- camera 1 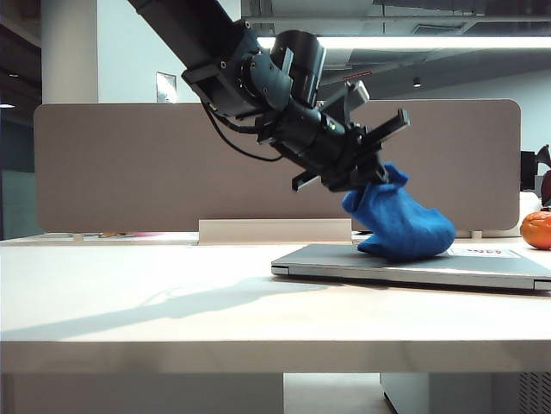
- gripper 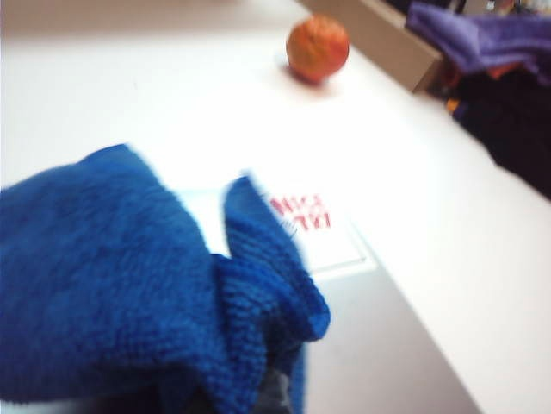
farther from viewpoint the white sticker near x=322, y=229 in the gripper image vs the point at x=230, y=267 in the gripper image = The white sticker near x=322, y=229 in the gripper image
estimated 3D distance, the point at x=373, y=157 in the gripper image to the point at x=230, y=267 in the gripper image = 13.3 inches
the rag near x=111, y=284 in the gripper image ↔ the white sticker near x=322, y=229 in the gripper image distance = 7.9 inches
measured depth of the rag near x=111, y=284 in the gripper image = 4.7 inches
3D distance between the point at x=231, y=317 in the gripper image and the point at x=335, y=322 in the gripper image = 5.5 inches
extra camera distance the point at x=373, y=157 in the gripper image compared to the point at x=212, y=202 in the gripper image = 6.4 inches
